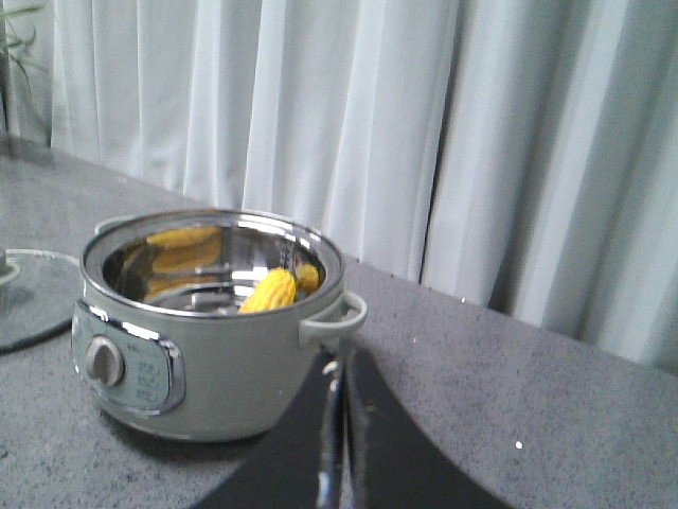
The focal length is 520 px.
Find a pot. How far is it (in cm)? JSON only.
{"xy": [182, 368], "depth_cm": 39.6}
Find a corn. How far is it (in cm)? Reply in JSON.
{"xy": [277, 291], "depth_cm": 53.2}
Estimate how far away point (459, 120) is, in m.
0.721
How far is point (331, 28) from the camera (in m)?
0.817
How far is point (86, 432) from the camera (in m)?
0.447
